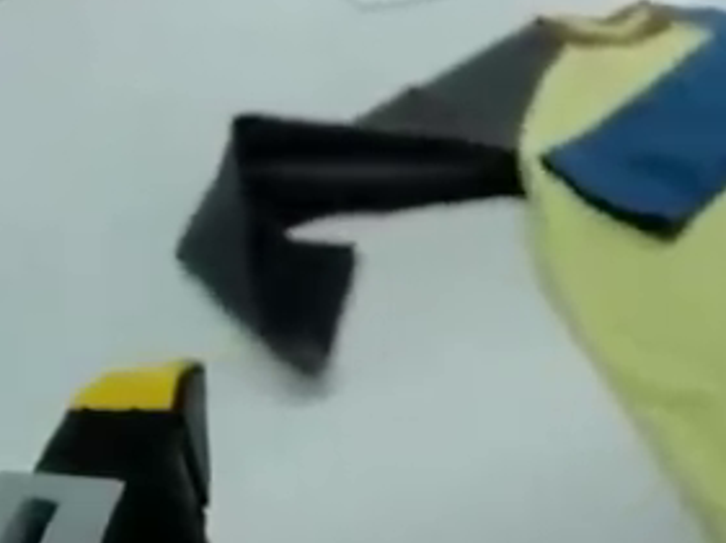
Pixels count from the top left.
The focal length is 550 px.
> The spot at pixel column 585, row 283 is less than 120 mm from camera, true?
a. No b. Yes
a. No
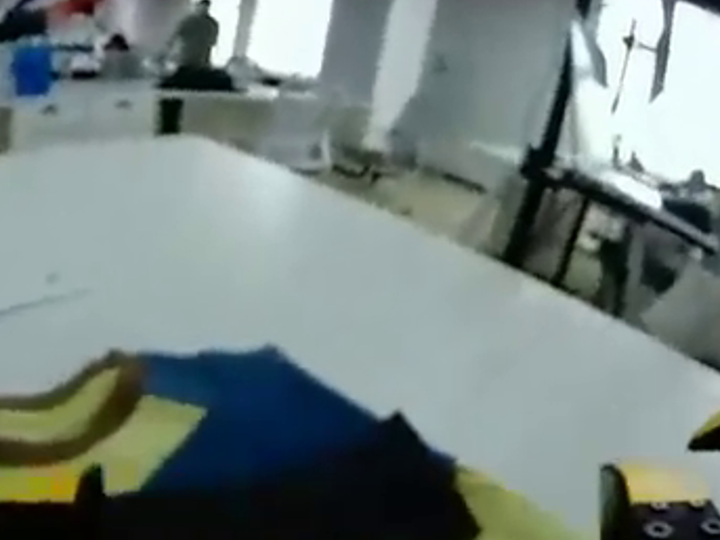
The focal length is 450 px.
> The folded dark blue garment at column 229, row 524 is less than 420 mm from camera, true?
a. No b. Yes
b. Yes
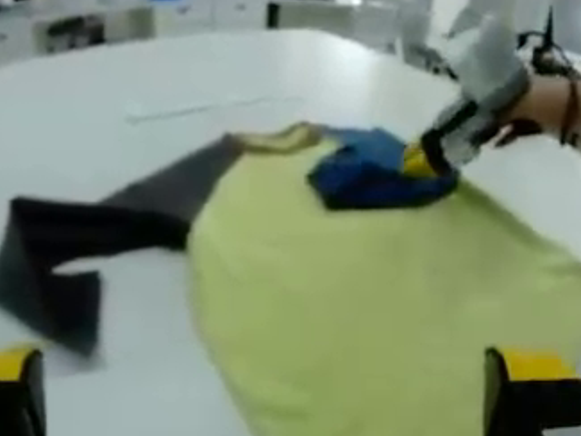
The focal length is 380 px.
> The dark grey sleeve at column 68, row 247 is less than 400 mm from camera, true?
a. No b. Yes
b. Yes
